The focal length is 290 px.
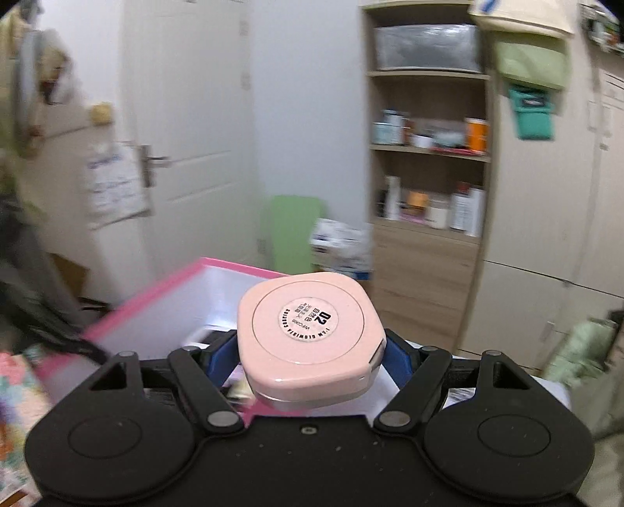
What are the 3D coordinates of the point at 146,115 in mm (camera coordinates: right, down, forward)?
(-720, -693, 1023)

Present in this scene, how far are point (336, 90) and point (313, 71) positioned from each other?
179 mm

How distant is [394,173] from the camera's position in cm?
126.1

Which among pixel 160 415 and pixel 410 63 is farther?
pixel 410 63

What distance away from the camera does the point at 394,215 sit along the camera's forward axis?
45.54 inches

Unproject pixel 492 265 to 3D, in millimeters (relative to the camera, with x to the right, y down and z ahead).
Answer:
(668, -16, 900)

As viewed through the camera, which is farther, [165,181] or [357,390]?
[165,181]

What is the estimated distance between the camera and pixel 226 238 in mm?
1634

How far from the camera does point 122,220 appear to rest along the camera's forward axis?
1.07 metres

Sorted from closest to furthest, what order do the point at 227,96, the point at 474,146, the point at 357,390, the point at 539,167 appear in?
the point at 357,390, the point at 539,167, the point at 474,146, the point at 227,96

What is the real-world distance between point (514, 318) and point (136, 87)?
1.84 m

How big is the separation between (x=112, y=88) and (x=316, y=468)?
139.2 centimetres

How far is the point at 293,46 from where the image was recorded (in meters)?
1.25

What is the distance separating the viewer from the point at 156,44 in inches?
35.79

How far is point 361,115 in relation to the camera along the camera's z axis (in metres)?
1.27

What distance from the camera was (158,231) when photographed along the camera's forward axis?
1245 mm

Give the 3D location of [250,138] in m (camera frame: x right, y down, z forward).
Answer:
(-0.345, -0.790, 1.596)

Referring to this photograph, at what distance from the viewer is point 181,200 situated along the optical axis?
1.32 metres

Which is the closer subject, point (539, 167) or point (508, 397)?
point (508, 397)

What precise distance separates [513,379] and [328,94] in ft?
5.10

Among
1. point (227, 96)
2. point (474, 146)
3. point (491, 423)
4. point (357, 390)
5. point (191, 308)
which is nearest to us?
point (491, 423)

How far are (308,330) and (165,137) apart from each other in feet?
4.54

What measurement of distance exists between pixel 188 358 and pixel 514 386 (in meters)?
0.10
